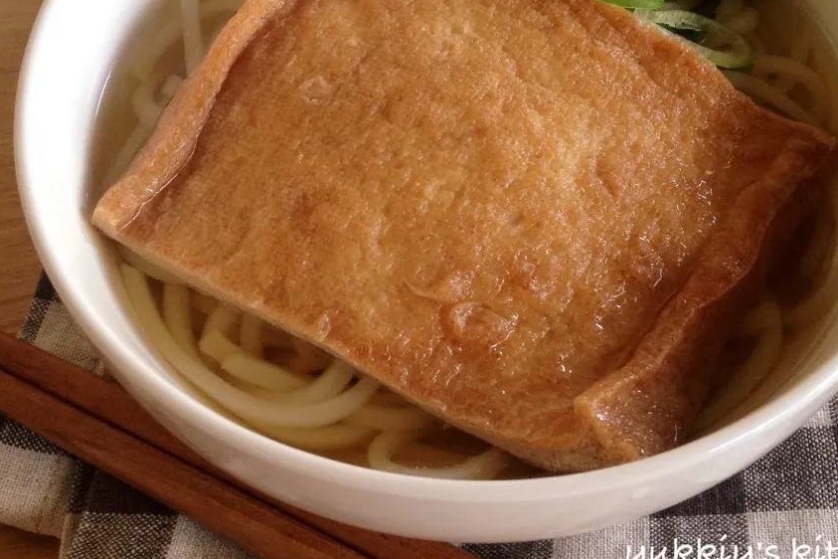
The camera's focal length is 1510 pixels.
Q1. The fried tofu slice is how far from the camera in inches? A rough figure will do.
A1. 10

